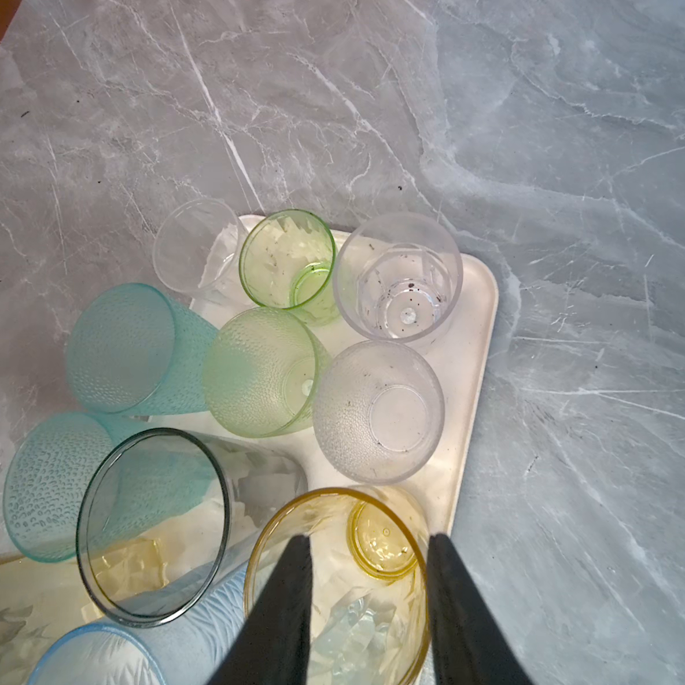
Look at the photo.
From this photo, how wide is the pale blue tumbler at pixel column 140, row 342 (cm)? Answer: To fit around the pale blue tumbler at pixel column 140, row 342, the fingers should spread 8.7 cm.
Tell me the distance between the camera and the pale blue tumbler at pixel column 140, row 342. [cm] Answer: The photo places the pale blue tumbler at pixel column 140, row 342 at a depth of 24.3 cm.
